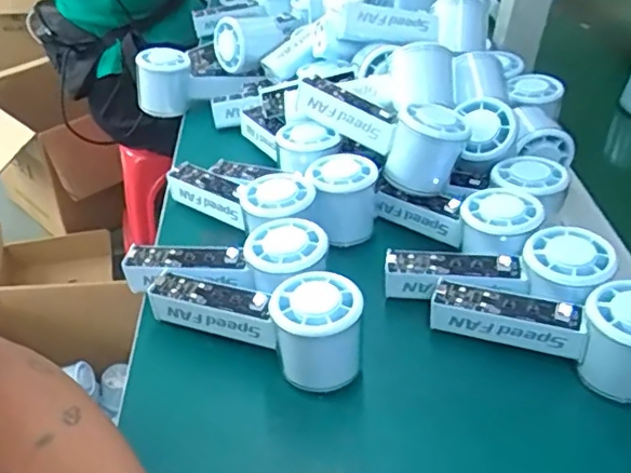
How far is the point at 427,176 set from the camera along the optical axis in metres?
0.547

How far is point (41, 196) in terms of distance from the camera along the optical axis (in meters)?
1.645

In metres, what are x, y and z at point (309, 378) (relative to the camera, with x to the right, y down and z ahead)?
(-0.004, 0.090, 0.391)

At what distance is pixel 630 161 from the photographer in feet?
2.415

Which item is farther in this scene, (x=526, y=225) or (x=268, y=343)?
(x=526, y=225)

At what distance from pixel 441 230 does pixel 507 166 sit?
0.258ft

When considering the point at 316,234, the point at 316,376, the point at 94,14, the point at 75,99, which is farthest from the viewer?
the point at 75,99

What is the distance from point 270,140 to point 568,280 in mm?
307

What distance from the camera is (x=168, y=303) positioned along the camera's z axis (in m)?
0.428

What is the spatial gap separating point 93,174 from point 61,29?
38.0 cm

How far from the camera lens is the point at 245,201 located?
47.8 centimetres

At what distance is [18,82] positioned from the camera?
5.180 feet

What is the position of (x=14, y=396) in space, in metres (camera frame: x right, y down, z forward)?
(-0.165, 0.088, 0.326)

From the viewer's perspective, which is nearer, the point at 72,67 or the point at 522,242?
the point at 522,242

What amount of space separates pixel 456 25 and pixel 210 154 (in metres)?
0.294

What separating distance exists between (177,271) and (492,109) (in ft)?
0.964

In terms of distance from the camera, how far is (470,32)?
67.6 centimetres

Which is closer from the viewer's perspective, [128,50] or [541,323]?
[541,323]

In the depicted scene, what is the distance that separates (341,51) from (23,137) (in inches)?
41.33

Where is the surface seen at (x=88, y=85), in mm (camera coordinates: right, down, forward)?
(-440, -291, 1186)

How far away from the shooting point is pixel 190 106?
2.280 feet

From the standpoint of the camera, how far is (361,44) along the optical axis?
0.638m

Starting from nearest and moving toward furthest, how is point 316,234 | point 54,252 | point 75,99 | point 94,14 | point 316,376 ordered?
1. point 316,376
2. point 316,234
3. point 94,14
4. point 75,99
5. point 54,252
